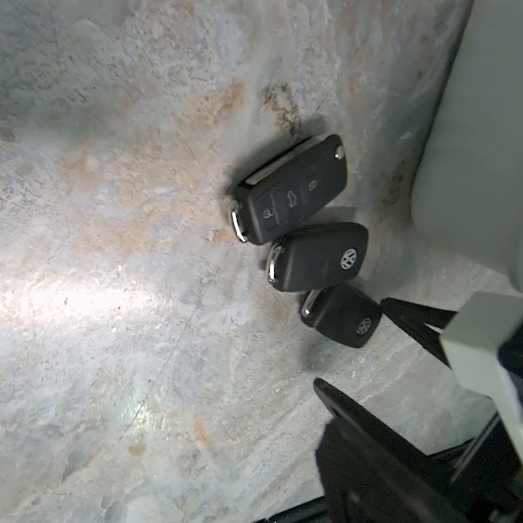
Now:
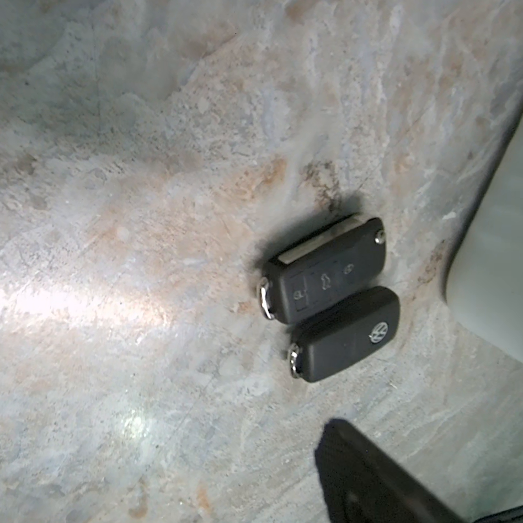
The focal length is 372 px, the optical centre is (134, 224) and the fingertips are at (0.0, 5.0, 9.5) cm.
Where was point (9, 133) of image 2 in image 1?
out of view
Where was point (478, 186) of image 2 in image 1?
[430, 106]
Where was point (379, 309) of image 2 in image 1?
[347, 226]
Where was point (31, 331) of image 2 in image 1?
[13, 267]
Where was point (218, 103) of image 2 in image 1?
[171, 28]
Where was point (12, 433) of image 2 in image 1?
[5, 373]
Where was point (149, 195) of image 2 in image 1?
[114, 123]
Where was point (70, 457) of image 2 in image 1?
[65, 395]
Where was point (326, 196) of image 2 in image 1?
[286, 119]
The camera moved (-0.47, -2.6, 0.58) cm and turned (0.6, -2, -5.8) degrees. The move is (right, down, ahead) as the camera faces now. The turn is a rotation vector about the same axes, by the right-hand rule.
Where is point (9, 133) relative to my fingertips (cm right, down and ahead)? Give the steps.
Match in image 1: out of view, so can't triangulate
Estimated depth ≈ 11.9 cm
Right of the camera ≈ -4.0 cm
Down from the camera ≈ -2.7 cm
From the fingertips = (right, down, depth) − fingertips = (-4.0, -2.7, 11.9) − (0.0, 5.0, 9.5) = (-4.0, -7.7, 2.4) cm
If I closed now, would that point be between the fingertips? no
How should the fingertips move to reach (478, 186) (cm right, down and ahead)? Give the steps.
Match in image 1: (430, 106)
Lens distortion: small, but non-square pixels can throw off triangulation
Estimated depth ≈ 21.4 cm
Right of the camera = (x − centre x) × depth / focal length = (478 − 134) × 21.4 / 372 = 19.8 cm
Down from the camera = (y − centre y) × depth / focal length = (186 − 224) × 21.4 / 372 = -2.2 cm
From the fingertips = (right, down, depth) − fingertips = (19.8, -2.2, 21.4) − (0.0, 5.0, 9.5) = (19.8, -7.2, 11.9) cm
If I closed now, would that point be between the fingertips? no
